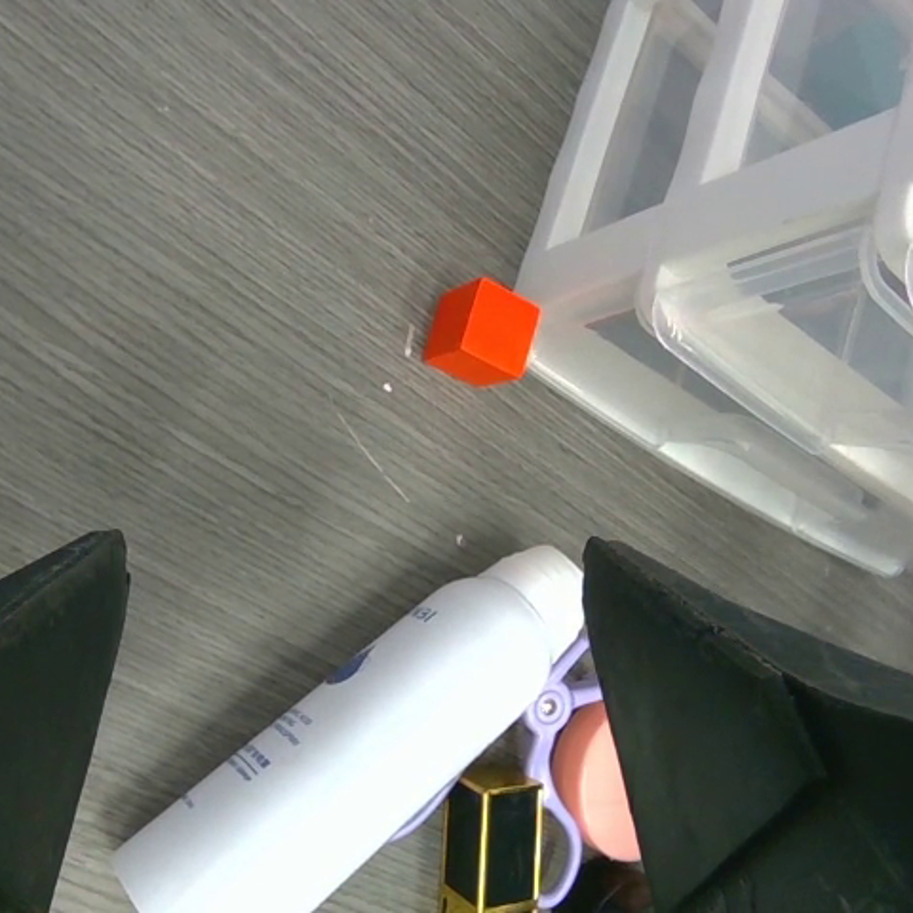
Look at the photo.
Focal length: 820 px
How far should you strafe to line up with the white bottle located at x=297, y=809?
left 0.6 inches

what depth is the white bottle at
about 7.9 inches

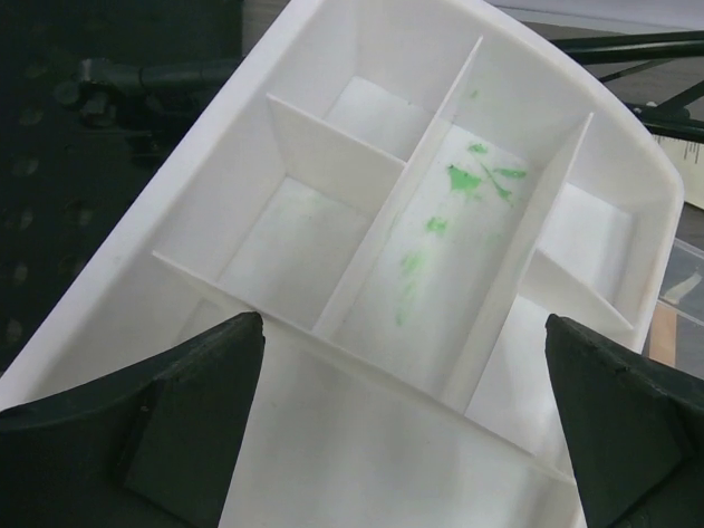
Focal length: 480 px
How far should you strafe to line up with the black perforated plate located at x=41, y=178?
left 11.4 inches

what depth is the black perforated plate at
about 14.8 inches

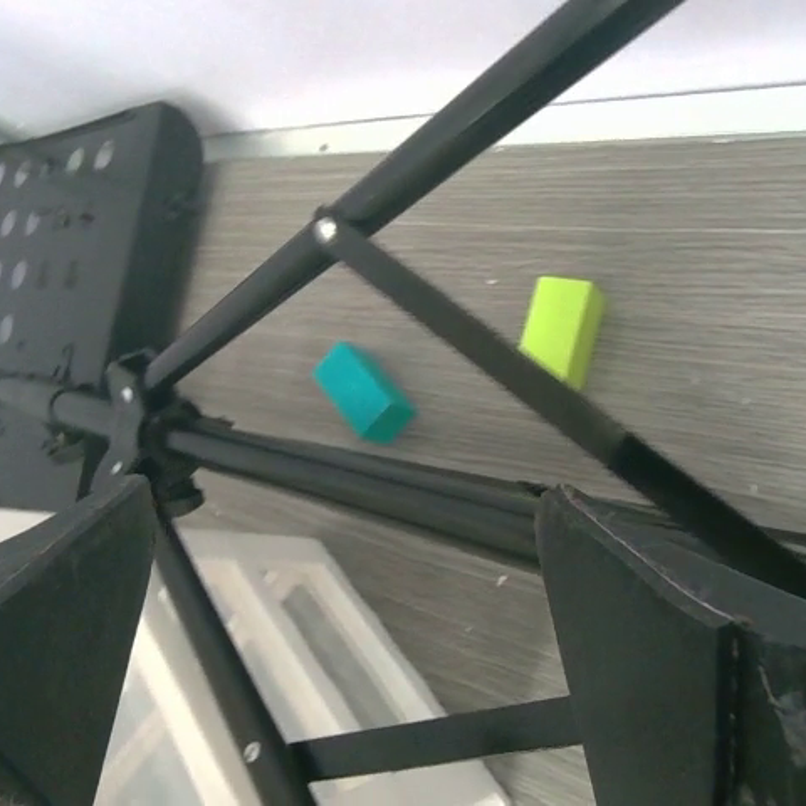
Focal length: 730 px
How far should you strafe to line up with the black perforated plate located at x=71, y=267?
left 7.6 inches

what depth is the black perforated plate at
about 19.6 inches

